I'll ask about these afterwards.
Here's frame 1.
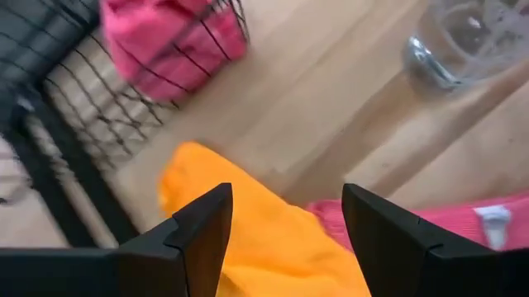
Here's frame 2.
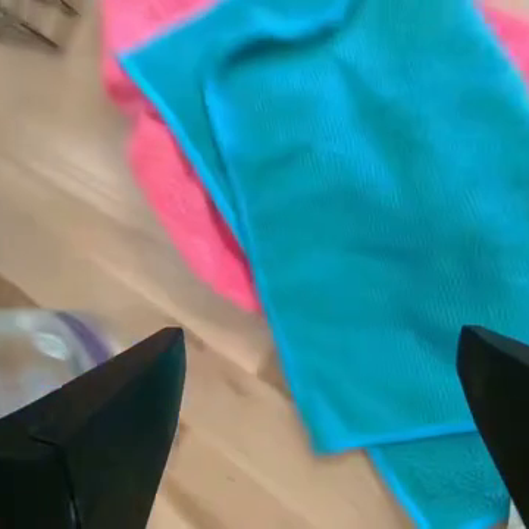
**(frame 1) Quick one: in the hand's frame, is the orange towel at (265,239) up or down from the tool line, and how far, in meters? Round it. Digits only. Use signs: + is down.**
0.12

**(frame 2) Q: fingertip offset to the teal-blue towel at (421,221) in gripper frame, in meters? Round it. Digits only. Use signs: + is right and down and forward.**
0.05, 0.00, 0.09

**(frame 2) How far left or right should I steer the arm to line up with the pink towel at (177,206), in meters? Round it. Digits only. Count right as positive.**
-0.06

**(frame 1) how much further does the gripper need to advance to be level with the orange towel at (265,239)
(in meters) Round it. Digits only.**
0.12

